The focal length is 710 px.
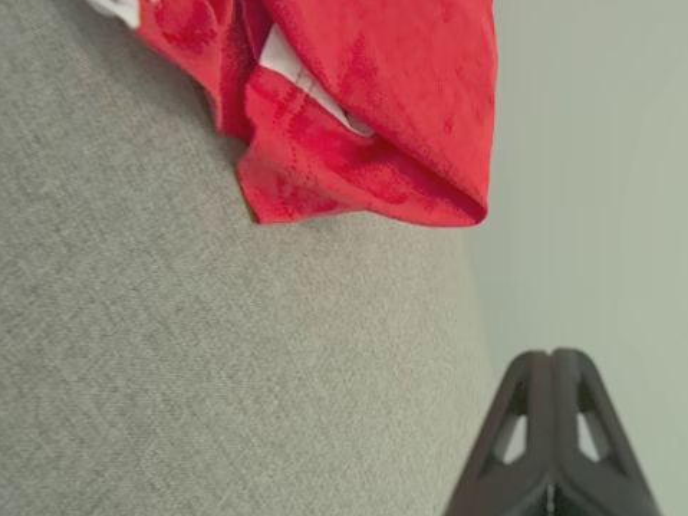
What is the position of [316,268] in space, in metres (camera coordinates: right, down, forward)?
(-0.008, 0.004, 0.248)

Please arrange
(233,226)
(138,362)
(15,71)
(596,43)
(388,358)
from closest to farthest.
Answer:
1. (15,71)
2. (138,362)
3. (233,226)
4. (388,358)
5. (596,43)

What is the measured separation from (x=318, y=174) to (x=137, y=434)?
85mm

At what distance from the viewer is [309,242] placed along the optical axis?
24.6cm

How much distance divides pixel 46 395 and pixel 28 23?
7.4cm

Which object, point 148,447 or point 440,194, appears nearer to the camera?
point 148,447

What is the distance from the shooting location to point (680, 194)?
687mm

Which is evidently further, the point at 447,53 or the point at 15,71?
the point at 447,53

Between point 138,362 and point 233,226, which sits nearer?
point 138,362

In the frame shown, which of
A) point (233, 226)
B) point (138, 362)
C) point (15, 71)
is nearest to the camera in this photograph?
point (15, 71)

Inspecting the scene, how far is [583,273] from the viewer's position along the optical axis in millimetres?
776

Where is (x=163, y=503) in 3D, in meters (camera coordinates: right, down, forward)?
(-0.044, 0.061, 0.183)

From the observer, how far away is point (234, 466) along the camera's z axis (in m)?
0.205

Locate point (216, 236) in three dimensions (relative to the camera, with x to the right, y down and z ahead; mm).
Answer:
(-33, -5, 204)

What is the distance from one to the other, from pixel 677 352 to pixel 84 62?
2.550 feet

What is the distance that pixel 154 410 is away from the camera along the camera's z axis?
0.596 ft

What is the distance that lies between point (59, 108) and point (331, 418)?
131mm

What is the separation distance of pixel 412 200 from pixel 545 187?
54.6 centimetres

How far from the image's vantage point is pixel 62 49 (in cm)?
16.7

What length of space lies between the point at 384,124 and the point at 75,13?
8.4cm

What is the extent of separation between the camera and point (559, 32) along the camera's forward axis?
656 millimetres

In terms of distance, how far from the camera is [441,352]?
35.8 centimetres

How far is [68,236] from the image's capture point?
16.5 centimetres
